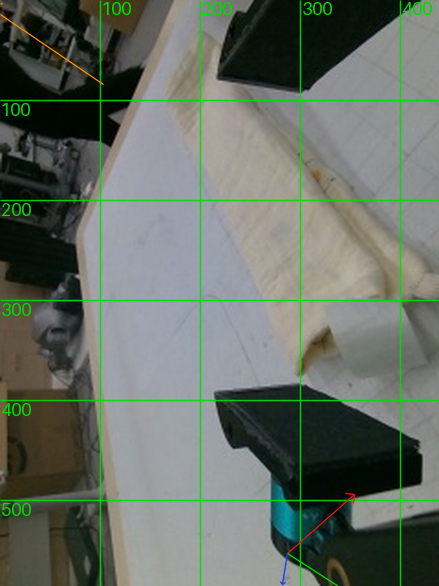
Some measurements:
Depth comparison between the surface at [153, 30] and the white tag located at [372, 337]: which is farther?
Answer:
the surface at [153, 30]
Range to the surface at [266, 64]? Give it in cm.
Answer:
8.8 cm
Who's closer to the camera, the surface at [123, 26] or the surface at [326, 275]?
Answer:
the surface at [326, 275]
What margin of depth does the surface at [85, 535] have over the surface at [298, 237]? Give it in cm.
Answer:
174.4 cm
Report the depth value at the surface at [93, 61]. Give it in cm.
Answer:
325.5 cm
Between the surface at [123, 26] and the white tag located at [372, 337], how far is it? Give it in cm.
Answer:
335.9 cm
